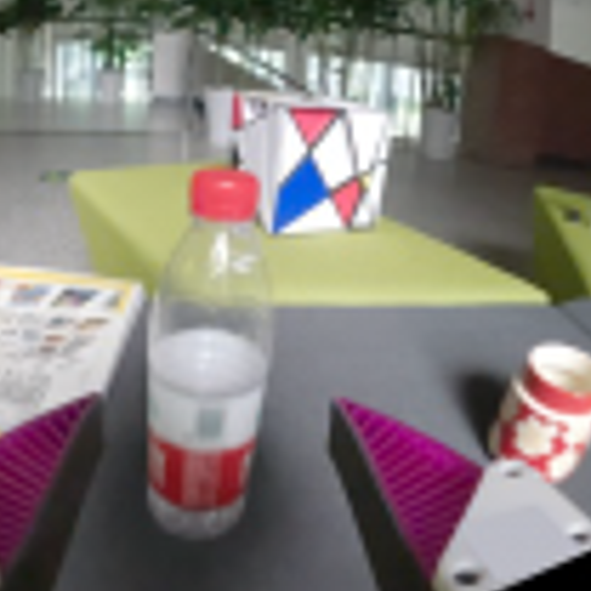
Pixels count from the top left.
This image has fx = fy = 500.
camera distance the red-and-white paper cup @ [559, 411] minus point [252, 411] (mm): 72
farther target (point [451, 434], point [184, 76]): point [184, 76]
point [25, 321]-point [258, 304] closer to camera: point [258, 304]
